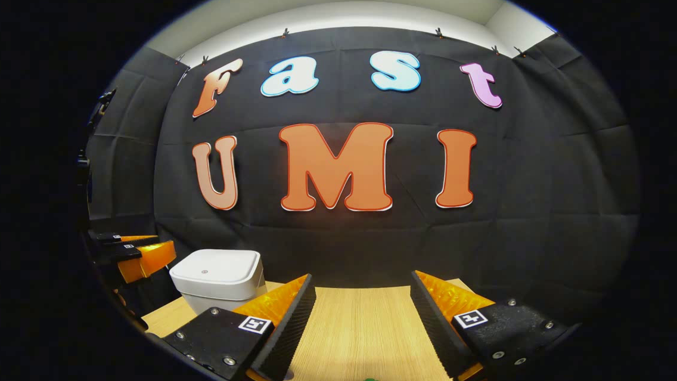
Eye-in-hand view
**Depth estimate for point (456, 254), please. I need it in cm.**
around 59.0cm

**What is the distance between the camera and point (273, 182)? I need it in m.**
around 0.647m

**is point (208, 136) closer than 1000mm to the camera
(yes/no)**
yes

